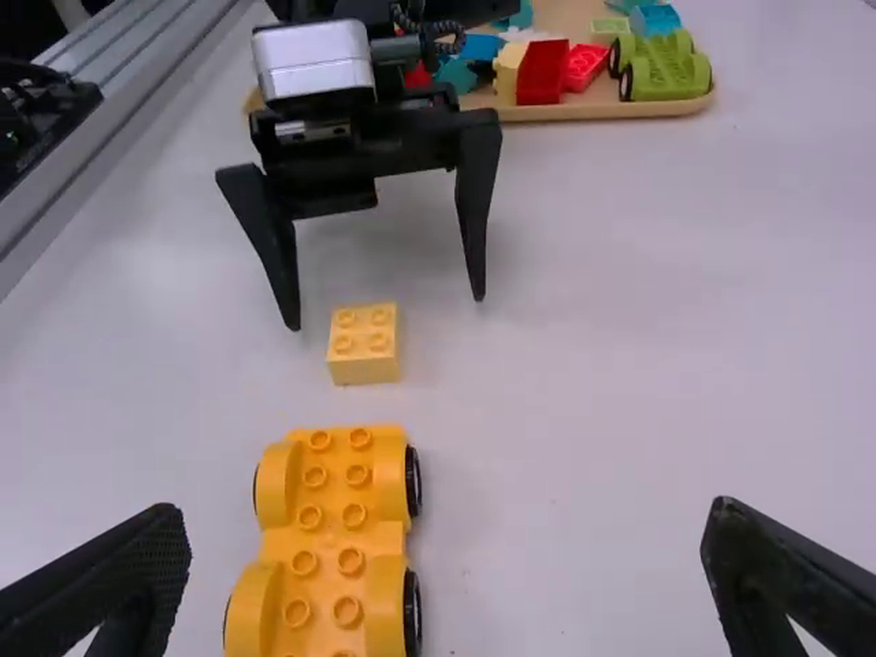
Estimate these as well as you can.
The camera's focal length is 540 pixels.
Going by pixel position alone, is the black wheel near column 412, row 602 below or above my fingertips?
below

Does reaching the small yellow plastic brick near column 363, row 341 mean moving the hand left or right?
left

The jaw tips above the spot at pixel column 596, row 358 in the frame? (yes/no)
no

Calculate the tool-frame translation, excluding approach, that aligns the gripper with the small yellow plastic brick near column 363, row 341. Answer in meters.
left: 0.037 m, then down: 0.041 m

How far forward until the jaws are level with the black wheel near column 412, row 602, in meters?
0.045 m

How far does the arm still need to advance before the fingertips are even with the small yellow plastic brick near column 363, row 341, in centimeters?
15.7 cm

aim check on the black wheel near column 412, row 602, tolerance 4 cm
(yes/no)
no

